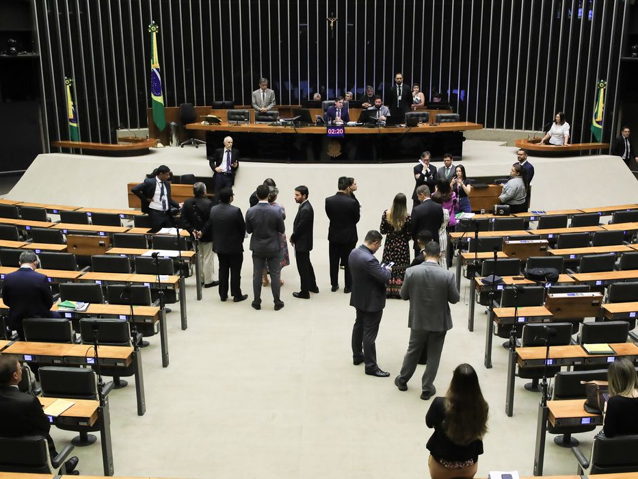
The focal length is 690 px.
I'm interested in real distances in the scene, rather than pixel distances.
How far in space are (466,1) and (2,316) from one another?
14725 mm

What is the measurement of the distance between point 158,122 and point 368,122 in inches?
213

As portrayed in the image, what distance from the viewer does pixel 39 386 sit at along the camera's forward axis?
635 cm

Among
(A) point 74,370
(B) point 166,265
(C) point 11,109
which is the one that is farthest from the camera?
(C) point 11,109

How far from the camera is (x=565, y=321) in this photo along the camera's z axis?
708 cm

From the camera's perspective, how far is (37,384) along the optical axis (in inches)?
257

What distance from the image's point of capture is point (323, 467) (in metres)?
5.30

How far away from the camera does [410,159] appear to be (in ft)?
45.5

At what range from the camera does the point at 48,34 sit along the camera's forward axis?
52.9 ft

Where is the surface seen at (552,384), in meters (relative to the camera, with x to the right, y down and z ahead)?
(2.01, 1.25, 5.92)

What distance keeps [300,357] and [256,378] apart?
640 millimetres

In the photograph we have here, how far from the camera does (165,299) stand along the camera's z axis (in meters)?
7.91

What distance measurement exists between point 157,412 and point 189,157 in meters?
9.62

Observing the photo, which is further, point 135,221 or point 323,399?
point 135,221

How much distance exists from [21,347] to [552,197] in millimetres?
10673

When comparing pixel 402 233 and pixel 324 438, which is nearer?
pixel 324 438

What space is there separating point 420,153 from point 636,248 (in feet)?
18.6

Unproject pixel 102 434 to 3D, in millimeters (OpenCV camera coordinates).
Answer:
(-1562, 1404, 5084)

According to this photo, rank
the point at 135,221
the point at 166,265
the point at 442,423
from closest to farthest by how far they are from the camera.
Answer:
the point at 442,423 → the point at 166,265 → the point at 135,221

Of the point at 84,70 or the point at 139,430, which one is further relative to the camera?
the point at 84,70

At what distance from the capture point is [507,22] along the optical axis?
1750cm

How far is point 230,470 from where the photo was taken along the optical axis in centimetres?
528

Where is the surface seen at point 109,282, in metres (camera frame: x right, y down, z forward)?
(-2.35, 0.48, 7.89)
